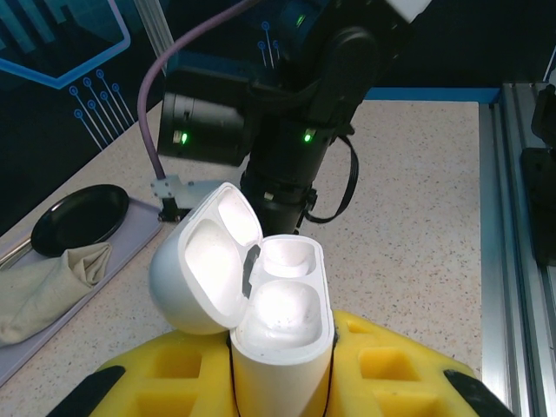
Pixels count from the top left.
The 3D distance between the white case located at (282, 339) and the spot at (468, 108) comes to 0.633 metres.
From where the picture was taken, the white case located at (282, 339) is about 0.067 metres away.
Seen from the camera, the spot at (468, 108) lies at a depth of 0.573 metres.
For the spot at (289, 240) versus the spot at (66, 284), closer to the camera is the spot at (289, 240).
